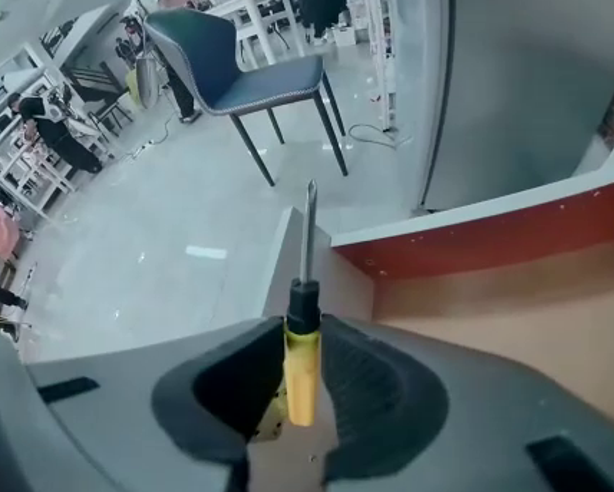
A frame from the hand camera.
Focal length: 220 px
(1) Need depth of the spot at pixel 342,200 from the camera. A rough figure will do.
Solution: 845mm or so.
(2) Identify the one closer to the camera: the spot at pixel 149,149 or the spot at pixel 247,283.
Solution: The spot at pixel 247,283 is nearer the lens.
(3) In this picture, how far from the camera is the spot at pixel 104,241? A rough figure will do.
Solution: It's roughly 1237mm from the lens.
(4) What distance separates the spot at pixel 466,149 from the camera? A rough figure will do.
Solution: The spot at pixel 466,149 sits about 443mm away.
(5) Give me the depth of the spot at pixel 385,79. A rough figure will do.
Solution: Close to 743mm.
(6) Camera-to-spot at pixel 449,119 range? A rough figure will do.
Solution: 386mm, roughly.
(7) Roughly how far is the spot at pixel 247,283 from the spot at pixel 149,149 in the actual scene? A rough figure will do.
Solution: 1966mm or so.
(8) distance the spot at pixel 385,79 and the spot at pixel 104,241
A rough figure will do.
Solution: Just about 2029mm.
